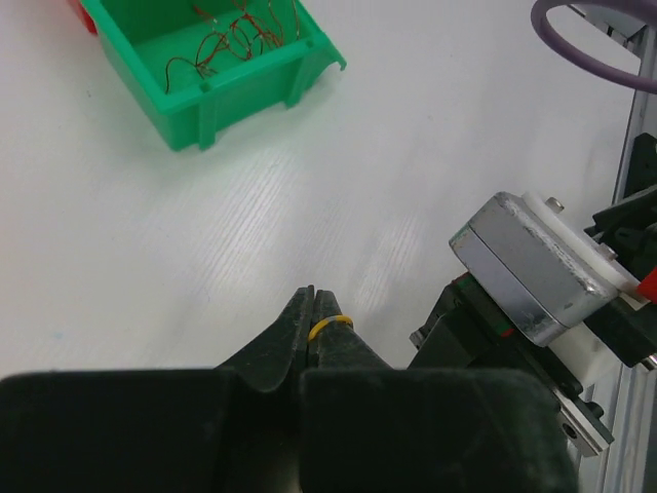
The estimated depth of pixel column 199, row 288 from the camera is 307 mm.
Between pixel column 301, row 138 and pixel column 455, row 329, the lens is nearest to pixel column 455, row 329.
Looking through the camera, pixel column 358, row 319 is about 338 mm away.
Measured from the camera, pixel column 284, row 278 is 329 mm away.
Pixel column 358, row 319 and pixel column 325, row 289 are 38 mm apart.
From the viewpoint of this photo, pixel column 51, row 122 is 304 mm away.
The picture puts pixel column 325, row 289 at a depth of 337 mm.
